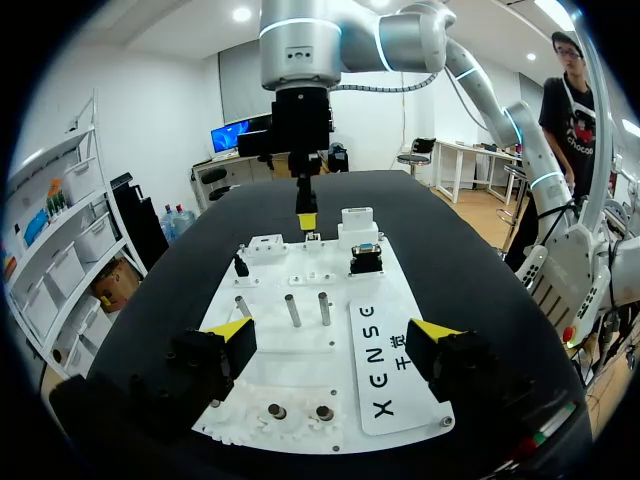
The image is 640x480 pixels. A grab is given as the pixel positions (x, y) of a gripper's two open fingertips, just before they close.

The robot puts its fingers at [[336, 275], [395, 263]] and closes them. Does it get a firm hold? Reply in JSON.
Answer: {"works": true}

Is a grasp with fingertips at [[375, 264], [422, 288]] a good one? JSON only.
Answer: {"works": false, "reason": "finger_hits_object"}

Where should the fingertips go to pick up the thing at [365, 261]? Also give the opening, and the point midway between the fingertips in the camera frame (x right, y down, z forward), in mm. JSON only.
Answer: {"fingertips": [[344, 265], [388, 268]], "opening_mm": 55, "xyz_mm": [46, 28, 258]}

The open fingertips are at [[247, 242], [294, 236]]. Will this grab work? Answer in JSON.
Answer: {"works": false, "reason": "misses"}

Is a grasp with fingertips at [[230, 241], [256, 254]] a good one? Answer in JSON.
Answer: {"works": false, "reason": "finger_hits_object"}

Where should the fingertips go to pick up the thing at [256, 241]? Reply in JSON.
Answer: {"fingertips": [[242, 252], [293, 246]]}

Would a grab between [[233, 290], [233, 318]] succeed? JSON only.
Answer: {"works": false, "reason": "misses"}

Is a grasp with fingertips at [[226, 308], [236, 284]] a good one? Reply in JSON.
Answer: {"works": false, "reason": "misses"}

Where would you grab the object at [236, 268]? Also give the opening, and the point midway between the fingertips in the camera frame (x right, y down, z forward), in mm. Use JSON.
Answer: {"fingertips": [[224, 276], [266, 272]], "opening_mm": 63, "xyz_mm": [-114, 41, 264]}

